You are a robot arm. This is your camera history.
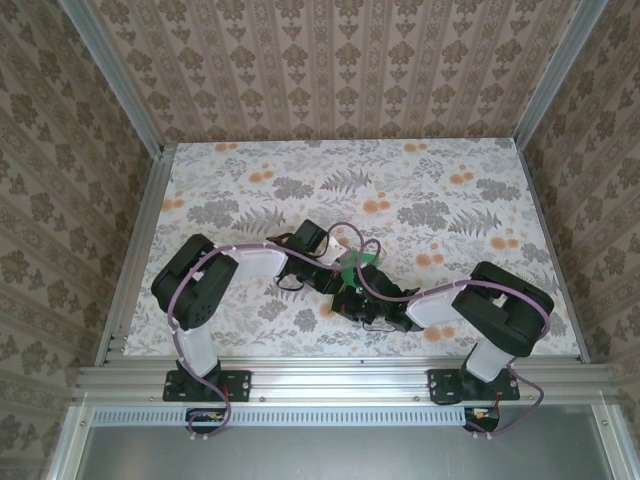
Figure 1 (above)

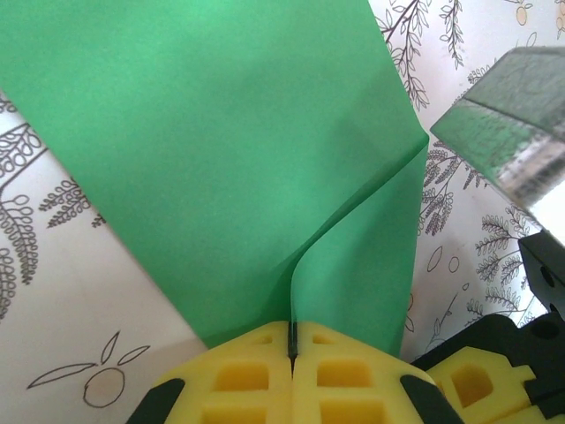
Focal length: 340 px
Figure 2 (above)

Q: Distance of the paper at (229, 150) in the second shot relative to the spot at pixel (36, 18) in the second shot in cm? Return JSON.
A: {"result_cm": 4.7}
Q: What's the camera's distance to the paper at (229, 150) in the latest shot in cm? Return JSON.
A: {"result_cm": 8.7}
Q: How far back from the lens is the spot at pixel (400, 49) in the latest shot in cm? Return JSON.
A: {"result_cm": 11.7}
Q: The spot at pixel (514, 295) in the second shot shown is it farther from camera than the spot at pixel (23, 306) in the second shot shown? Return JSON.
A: {"result": true}
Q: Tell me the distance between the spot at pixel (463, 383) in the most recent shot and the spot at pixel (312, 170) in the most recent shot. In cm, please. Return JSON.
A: {"result_cm": 7.2}
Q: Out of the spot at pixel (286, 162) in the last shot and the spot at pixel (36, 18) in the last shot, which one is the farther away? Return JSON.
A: {"result": "spot at pixel (286, 162) in the last shot"}
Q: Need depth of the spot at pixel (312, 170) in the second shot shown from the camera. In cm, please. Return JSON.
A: {"result_cm": 9.8}
